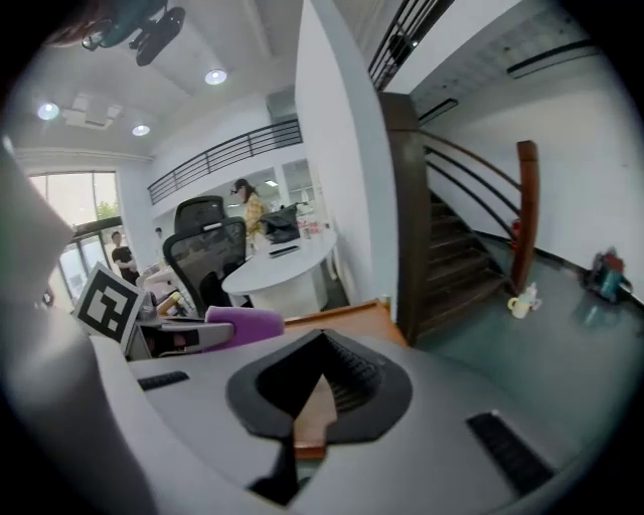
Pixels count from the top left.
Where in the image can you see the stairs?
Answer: (463, 262)
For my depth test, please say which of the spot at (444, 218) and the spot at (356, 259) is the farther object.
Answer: spot at (444, 218)
